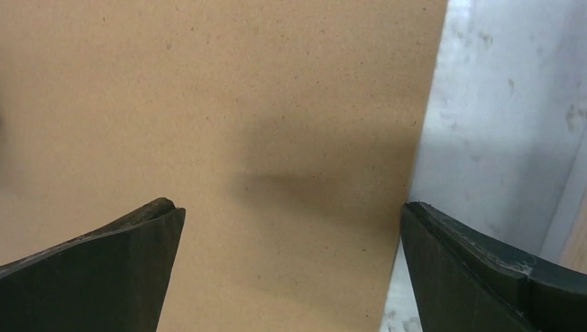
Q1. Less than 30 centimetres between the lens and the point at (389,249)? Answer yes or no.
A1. Yes.

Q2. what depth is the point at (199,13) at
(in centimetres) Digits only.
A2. 16.5

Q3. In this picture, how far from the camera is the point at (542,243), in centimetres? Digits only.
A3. 13.3

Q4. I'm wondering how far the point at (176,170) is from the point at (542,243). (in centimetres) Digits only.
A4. 15.9

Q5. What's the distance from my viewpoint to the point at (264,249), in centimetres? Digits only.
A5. 18.6

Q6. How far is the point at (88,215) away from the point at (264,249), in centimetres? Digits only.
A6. 12.3

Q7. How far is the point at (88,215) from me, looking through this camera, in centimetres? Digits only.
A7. 23.8

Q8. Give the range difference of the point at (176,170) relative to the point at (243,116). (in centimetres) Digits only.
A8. 2.6

